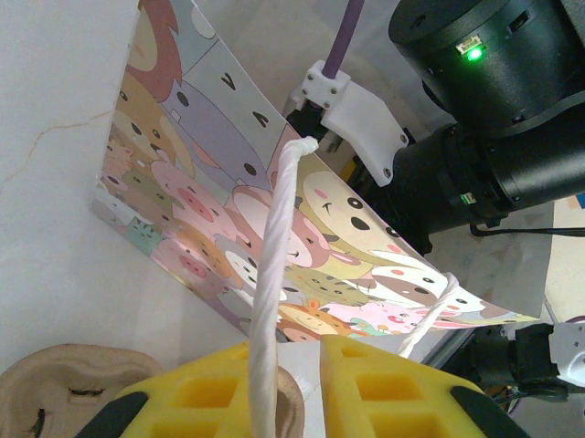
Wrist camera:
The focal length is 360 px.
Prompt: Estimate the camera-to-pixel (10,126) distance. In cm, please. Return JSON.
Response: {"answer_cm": 30.0}

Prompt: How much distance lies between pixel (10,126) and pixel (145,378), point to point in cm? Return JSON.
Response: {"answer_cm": 23.8}

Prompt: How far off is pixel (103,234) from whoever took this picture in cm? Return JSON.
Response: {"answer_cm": 31.6}

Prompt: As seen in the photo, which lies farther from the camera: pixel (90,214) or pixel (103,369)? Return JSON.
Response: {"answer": "pixel (90,214)"}

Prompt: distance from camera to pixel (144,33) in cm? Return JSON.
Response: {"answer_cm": 12.9}

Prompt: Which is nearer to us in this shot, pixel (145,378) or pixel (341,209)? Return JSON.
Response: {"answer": "pixel (341,209)"}

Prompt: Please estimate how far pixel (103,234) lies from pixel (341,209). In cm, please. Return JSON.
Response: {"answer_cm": 25.5}

